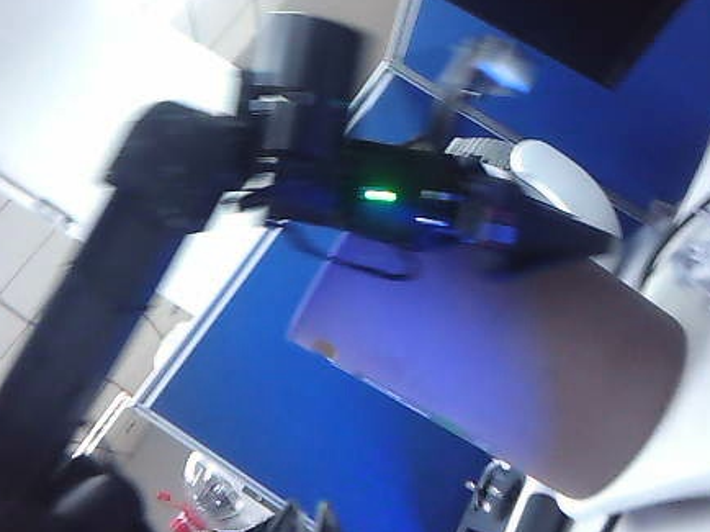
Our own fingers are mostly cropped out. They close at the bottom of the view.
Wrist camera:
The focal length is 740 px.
Should the end effector go left or right so it's aligned with the can at pixel (x=498, y=359)? -> right
How far must the end effector move forward until its tips are level with the can at pixel (x=498, y=359) in m? Leave out the unit. -> 0.334
